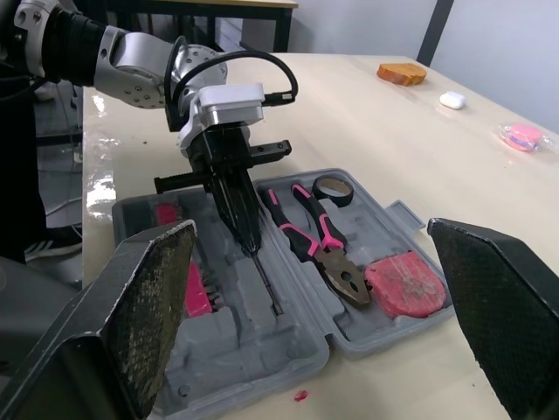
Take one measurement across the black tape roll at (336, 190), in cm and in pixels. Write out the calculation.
Real span ≈ 4.2 cm
Edges: (314, 182), (352, 197)
Apparent span = √((352 - 314)² + (197 - 182)²) = 41 px
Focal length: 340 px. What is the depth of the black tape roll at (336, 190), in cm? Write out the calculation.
Depth = focal length × real span / apparent span = 340 × 4.2 / 41 = 34.8 cm
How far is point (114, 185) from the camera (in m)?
0.356
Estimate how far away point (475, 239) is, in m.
0.079
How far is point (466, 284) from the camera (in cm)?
8.2
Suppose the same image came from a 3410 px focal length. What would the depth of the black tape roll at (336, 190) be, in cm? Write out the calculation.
Depth = focal length × real span / apparent span = 3410 × 4.2 / 41 = 349.3 cm
